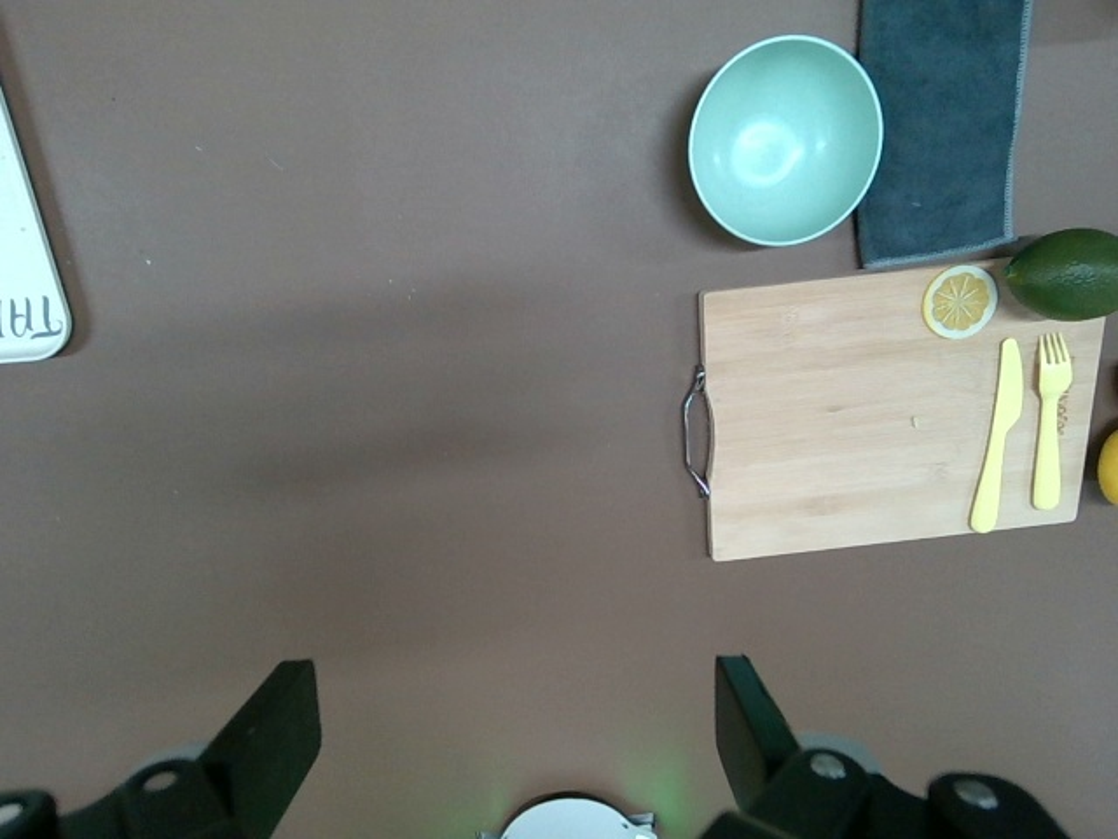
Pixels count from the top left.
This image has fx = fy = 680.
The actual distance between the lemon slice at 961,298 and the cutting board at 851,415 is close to 12.3cm.
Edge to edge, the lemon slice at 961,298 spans 5.9cm.
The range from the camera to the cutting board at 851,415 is 55.9cm.
